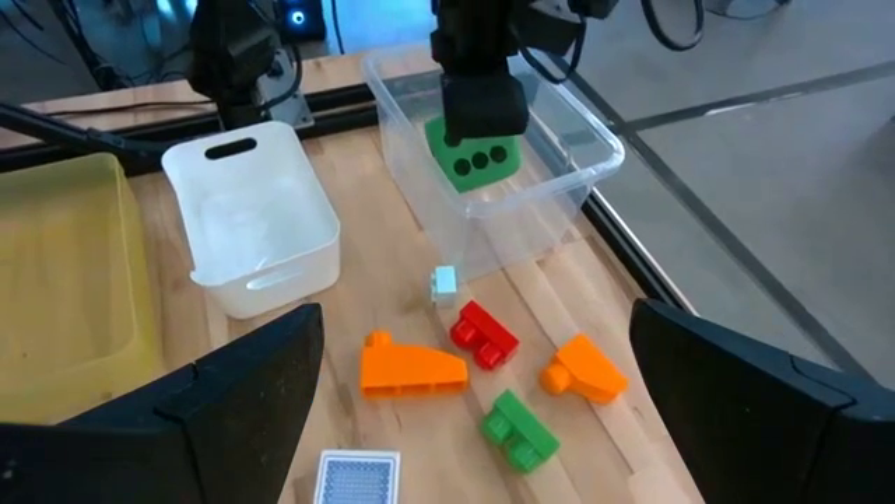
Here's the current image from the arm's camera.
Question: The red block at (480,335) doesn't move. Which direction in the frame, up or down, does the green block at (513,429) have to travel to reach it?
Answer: Up.

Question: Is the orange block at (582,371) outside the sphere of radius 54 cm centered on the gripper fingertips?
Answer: No.

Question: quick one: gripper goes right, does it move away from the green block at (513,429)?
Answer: No.

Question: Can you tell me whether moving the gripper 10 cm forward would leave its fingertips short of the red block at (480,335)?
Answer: Yes.

